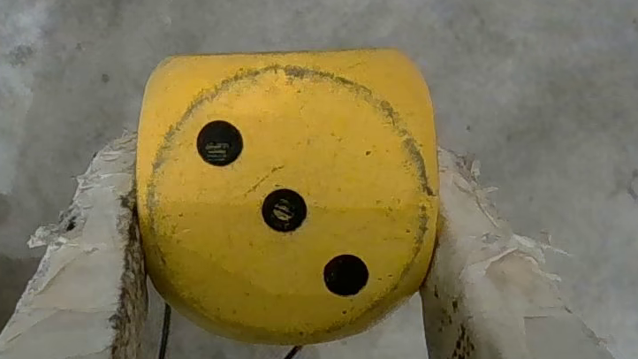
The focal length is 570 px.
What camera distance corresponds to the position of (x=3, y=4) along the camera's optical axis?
48.3cm

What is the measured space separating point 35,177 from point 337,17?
317mm

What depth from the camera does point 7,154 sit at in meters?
0.499

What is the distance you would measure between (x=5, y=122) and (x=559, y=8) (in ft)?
1.684

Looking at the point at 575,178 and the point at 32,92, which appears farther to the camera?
the point at 575,178

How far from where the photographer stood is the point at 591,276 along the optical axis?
0.573 metres

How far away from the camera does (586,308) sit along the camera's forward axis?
22.73 inches

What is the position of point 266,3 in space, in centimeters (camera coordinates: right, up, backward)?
(-4.9, 15.8, -50.9)

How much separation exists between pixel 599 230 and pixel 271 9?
364 millimetres

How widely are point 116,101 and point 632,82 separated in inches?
18.34

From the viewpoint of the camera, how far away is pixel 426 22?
0.527 meters

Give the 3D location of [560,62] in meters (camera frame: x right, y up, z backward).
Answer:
(0.211, 0.104, -0.545)

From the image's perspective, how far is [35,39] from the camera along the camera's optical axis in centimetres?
49.0

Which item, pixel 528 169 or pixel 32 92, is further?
pixel 528 169

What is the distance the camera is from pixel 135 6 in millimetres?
497

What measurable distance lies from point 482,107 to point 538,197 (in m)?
0.099

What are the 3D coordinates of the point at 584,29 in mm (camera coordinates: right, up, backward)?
(230, 132, -543)

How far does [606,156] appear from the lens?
56.0cm

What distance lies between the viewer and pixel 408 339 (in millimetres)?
562

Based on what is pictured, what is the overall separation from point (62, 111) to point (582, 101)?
0.475 m
